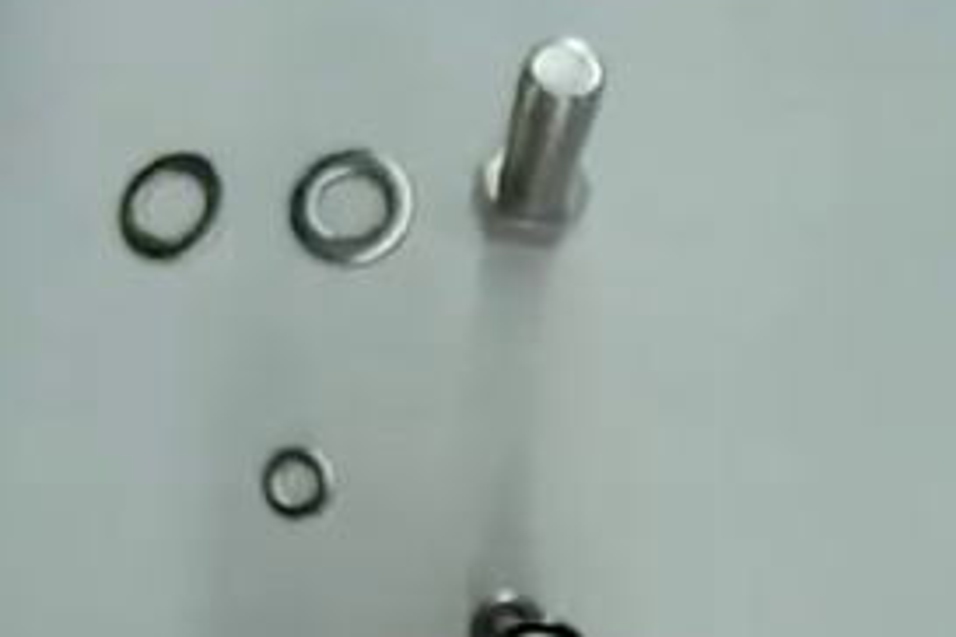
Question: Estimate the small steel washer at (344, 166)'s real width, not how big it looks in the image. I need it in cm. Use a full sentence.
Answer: The true width of the small steel washer at (344, 166) is 3.5 cm.

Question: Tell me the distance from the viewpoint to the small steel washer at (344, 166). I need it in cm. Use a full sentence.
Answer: The z-distance from the camera to the small steel washer at (344, 166) is 21.2 cm.

